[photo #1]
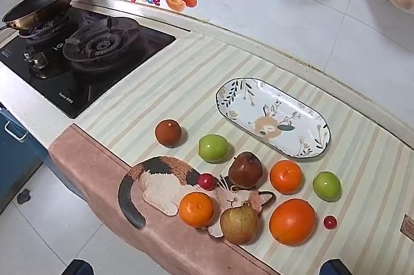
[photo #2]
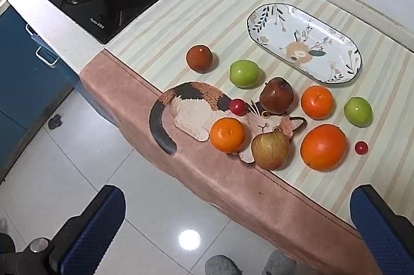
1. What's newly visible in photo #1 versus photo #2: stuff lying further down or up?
Up
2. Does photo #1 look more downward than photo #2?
No
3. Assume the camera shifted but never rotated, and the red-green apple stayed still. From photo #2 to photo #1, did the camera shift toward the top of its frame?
Yes
